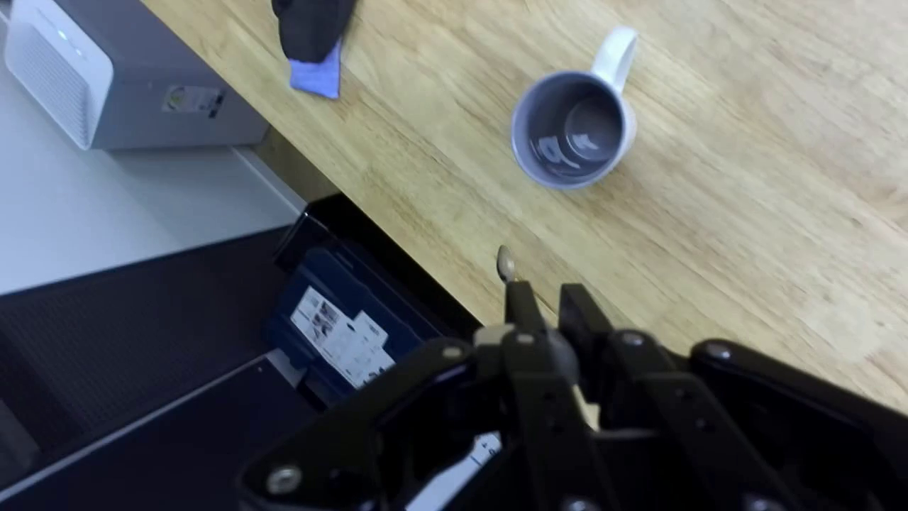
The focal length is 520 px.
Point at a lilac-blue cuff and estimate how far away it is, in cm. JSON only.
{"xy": [317, 73], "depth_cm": 58.7}
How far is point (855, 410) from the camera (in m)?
0.10
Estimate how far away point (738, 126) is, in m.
0.43
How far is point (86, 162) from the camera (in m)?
1.17
